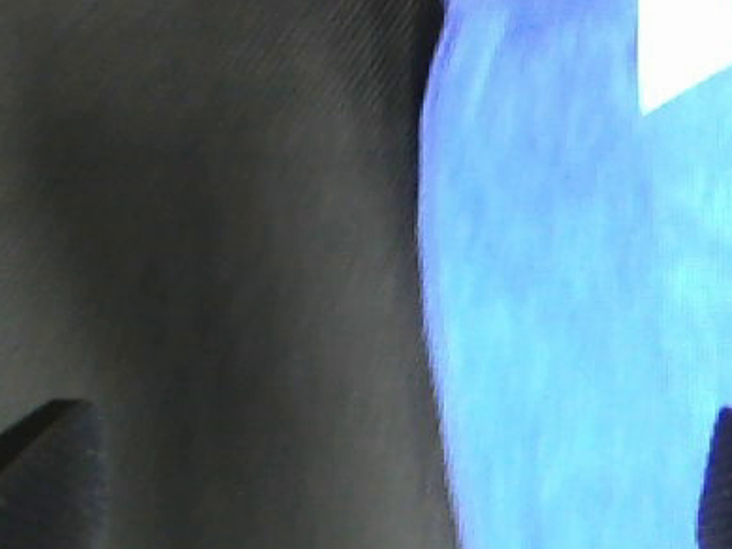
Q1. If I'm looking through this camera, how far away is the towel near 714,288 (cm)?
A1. 23.4 centimeters.

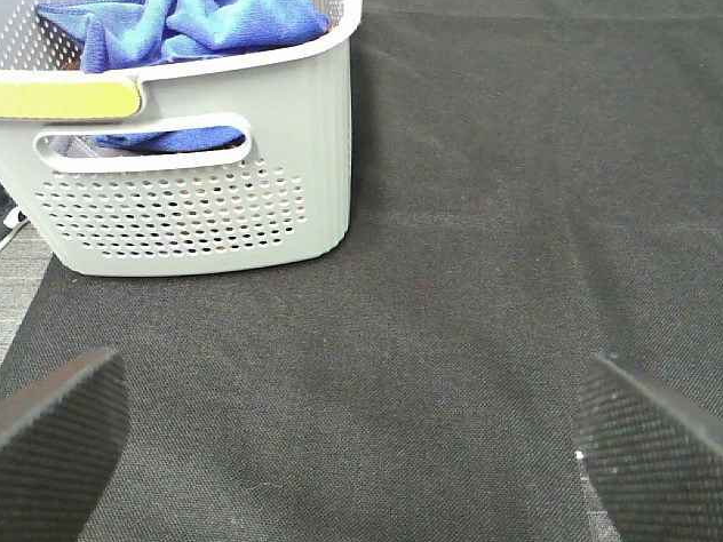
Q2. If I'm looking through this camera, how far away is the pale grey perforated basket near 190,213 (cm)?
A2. 38.1 centimeters.

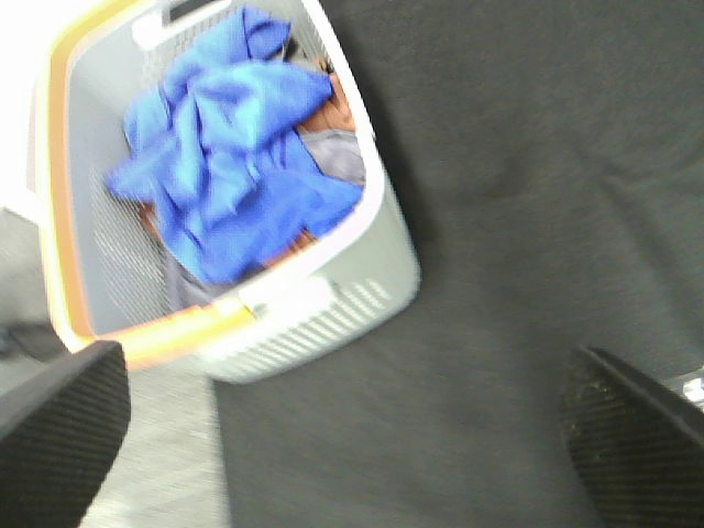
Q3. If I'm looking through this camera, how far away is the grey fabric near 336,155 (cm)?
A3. 56.3 centimeters.

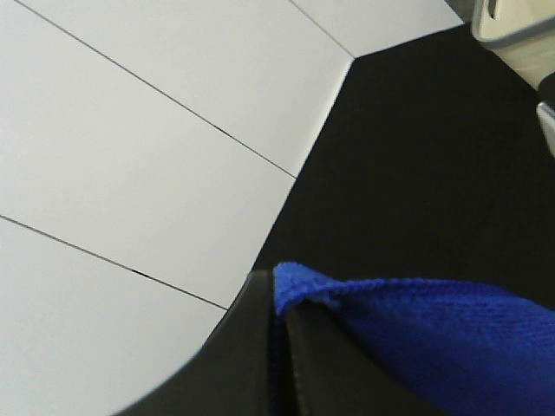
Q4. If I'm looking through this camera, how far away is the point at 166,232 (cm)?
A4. 107.5 centimeters.

